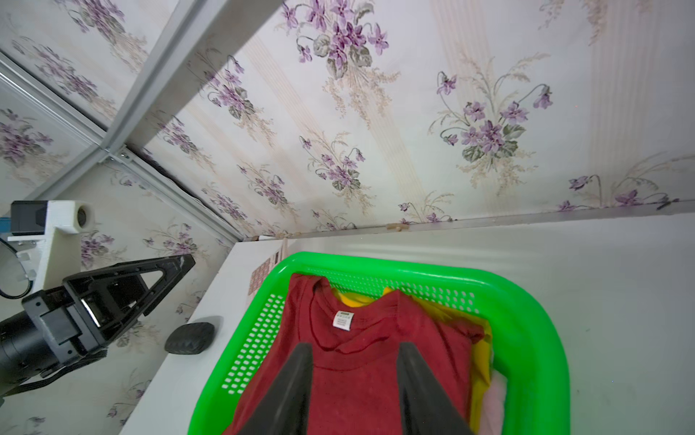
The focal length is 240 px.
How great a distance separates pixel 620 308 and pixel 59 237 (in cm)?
53.8

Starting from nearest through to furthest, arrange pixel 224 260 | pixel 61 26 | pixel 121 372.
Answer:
1. pixel 61 26
2. pixel 121 372
3. pixel 224 260

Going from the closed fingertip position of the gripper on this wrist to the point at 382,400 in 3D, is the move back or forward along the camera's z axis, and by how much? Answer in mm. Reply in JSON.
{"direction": "forward", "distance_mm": 131}

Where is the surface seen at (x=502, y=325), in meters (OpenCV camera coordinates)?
(0.146, 0.096, 0.230)

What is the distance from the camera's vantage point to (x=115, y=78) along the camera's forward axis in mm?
454

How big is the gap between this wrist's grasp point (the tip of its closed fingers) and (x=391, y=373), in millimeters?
171

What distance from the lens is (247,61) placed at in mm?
344

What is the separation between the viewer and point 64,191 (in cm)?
53.3

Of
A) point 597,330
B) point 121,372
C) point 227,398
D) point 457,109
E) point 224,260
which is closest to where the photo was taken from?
point 597,330

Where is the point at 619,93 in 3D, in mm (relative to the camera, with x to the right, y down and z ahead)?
(255, -108, 229)

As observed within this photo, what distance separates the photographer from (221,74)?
1.236 ft

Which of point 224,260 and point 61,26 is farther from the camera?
point 224,260

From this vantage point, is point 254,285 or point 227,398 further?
point 254,285

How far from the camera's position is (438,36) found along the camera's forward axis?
0.25 m

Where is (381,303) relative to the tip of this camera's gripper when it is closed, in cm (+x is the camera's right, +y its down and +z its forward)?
(3.9, 4.7, 19.6)

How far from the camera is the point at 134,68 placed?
0.42 meters

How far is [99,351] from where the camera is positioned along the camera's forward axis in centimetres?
21.8

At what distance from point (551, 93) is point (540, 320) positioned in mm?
209

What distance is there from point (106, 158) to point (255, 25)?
547mm

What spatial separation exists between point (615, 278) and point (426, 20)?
30.2cm

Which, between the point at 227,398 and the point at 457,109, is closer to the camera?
the point at 457,109

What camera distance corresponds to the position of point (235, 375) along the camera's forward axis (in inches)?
13.24

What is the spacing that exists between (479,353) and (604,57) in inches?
10.86

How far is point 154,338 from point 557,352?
0.84 metres

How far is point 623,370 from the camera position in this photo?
0.20 m

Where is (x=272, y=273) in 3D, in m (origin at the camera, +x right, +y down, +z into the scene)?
(-0.126, 0.087, 0.402)

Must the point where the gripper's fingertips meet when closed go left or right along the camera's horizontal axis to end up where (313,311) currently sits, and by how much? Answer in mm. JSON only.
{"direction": "left", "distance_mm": 49}
